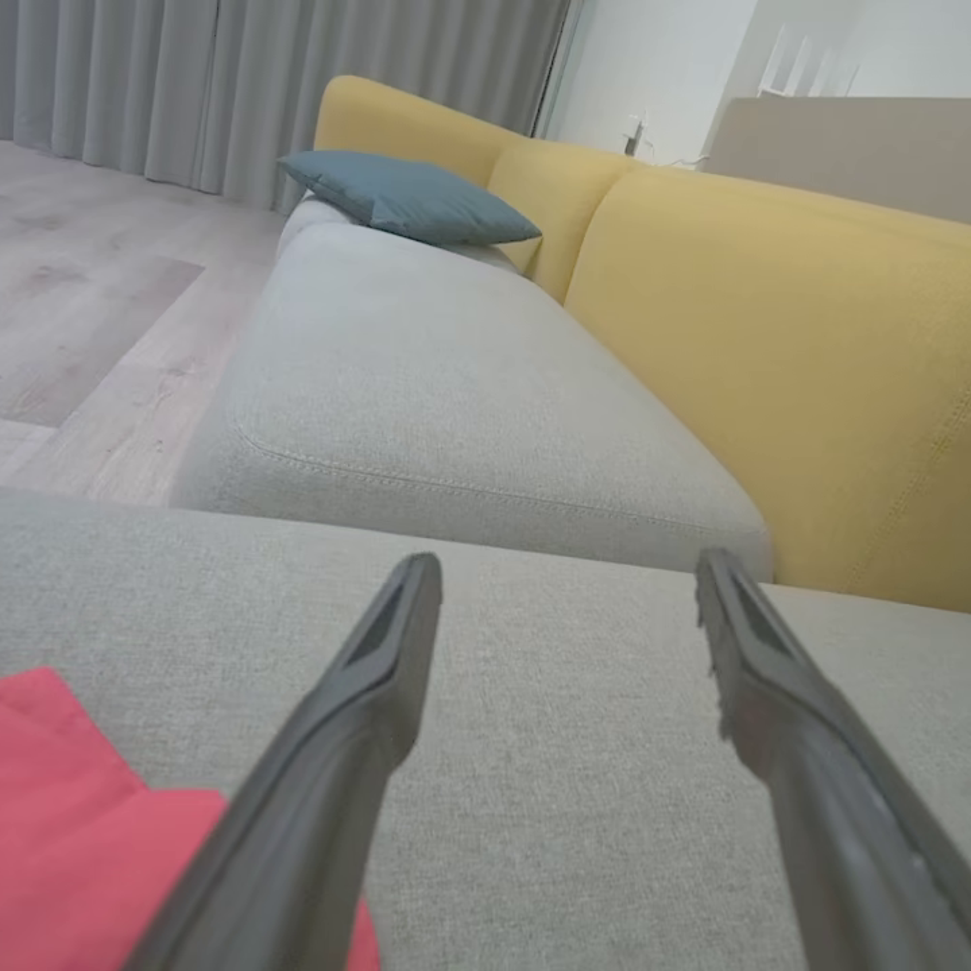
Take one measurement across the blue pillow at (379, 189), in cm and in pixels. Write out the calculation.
Real span ≈ 65.5 cm
Endpoints: (279, 162), (540, 233)
Span in pixels = √((540 - 279)² + (233 - 162)²) = 270 px
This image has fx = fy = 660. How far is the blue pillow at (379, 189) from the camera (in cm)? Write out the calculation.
Distance = focal length × real span / span in pixels = 660 × 65.5 / 270 = 160.1 cm
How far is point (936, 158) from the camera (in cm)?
102.7
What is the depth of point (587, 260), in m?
1.463
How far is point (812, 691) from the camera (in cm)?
7.5
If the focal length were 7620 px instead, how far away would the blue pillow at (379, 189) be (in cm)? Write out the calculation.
Distance = focal length × real span / span in pixels = 7620 × 65.5 / 270 = 1848.6 cm
